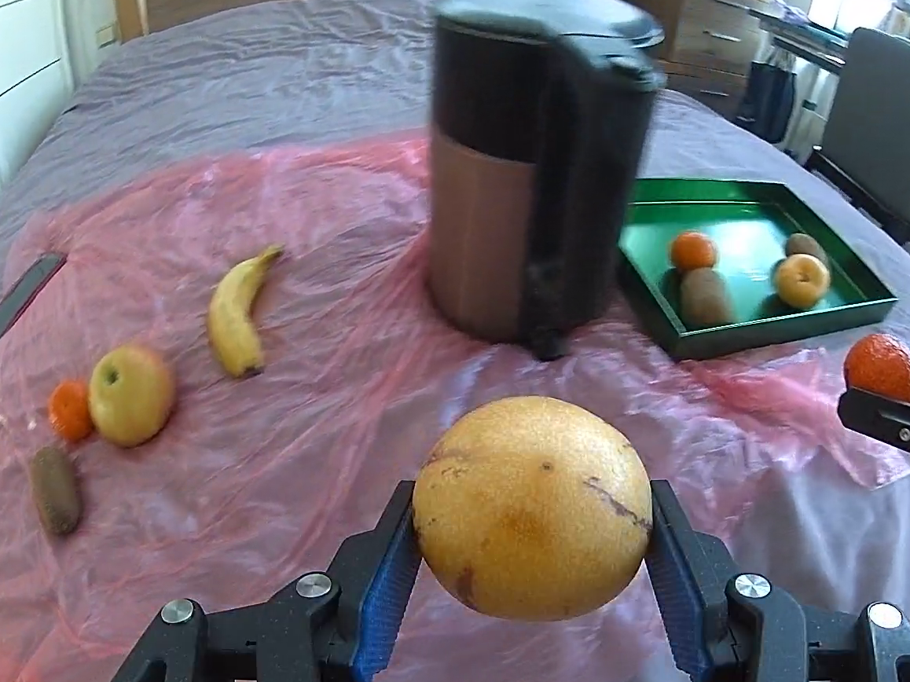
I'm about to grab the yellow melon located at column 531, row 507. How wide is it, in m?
0.049
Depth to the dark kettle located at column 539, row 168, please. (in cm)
24.0
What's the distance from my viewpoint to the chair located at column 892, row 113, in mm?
821
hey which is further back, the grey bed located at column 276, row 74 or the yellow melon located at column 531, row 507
grey bed
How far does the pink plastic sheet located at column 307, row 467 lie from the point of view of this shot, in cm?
25.7
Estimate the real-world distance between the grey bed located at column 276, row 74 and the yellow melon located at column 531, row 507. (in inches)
41.3
